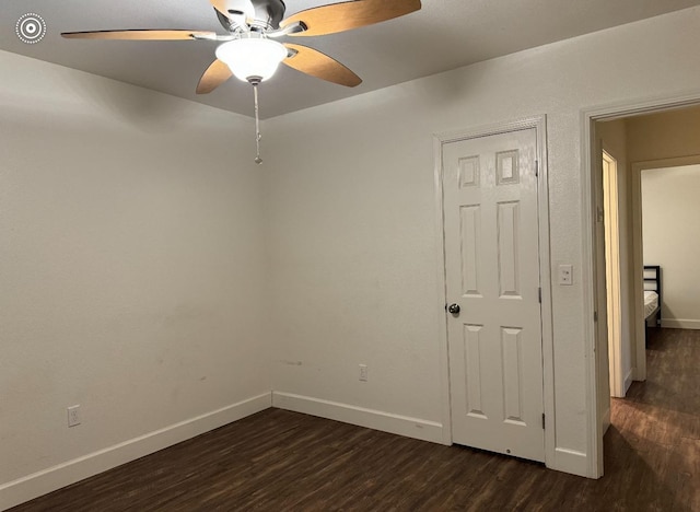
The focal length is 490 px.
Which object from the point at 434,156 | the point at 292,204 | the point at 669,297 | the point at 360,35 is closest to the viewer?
the point at 360,35

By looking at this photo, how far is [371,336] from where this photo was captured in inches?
147

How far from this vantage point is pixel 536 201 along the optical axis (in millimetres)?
2951

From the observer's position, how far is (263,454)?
11.0ft

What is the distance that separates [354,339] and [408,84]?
6.36 feet

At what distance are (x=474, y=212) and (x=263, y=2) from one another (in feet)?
6.23

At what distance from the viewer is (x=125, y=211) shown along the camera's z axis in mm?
3305

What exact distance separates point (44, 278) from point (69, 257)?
188 mm

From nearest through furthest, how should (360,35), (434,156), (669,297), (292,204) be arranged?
(360,35), (434,156), (292,204), (669,297)

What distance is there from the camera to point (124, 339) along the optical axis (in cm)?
328

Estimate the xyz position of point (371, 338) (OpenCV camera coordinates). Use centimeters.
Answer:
(16, 63, 374)

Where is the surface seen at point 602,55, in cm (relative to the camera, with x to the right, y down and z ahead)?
(140, -111, 271)

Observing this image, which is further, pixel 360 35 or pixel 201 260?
pixel 201 260

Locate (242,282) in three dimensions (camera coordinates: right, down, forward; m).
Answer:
(-0.91, 0.23, 4.12)

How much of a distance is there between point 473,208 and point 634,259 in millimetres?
2428

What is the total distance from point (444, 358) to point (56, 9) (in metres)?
2.92

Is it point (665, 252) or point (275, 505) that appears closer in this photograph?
point (275, 505)

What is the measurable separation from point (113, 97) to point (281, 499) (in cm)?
274

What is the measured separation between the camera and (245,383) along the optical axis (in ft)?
13.5

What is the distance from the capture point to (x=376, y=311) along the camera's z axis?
12.2 feet

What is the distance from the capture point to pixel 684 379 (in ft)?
15.5

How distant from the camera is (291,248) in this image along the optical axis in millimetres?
4199

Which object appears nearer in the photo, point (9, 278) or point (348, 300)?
point (9, 278)
